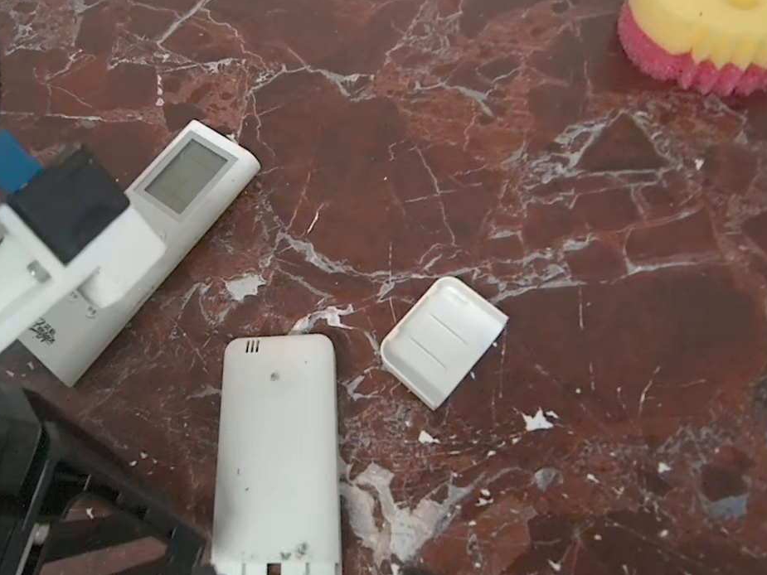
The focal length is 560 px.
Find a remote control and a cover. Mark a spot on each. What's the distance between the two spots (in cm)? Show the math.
Remote control: at (277, 459), depth ~ 24.4 cm
Cover: at (444, 345), depth ~ 26.8 cm
Offset in the image plane ~ 8.9 cm
Depth offset = 26.8 - 24.4 = 2.4 cm
Total distance = sqrt(offset in the image plane**2 + depth offset**2) = sqrt(8.9**2 + 2.4**2) = 9.2 cm
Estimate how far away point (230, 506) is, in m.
0.238
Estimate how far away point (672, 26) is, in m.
0.306
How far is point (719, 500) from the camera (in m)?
0.230
